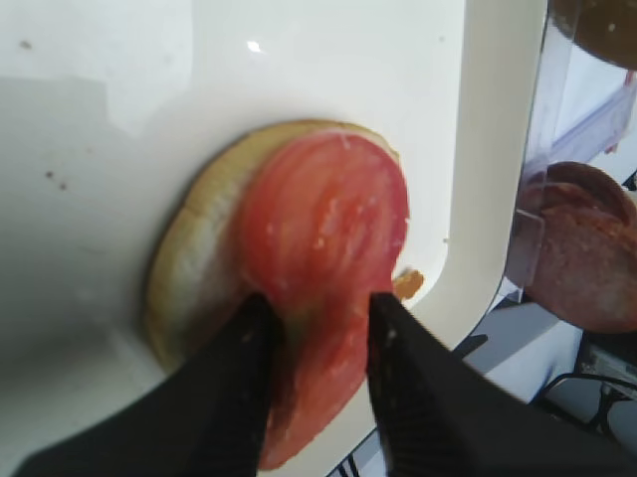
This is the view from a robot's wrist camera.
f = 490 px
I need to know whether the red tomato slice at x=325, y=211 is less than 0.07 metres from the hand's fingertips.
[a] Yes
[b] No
a
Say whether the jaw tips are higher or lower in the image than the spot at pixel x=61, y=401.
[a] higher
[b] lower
a
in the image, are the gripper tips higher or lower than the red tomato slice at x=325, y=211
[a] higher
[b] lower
b
